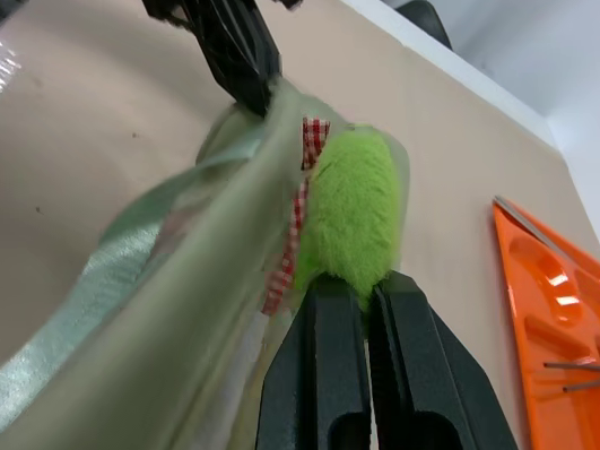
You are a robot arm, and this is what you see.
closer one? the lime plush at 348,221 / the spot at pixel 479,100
The lime plush at 348,221 is closer.

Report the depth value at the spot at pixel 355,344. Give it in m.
0.069 m, roughly.

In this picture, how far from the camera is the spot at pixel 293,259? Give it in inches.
The depth is 5.3 in.

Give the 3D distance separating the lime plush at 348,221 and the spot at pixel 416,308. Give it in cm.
About 2.6 cm apart.

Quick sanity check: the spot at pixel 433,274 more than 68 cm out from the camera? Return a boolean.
false

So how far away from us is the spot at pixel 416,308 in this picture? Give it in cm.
Somewhere near 7.7 cm.

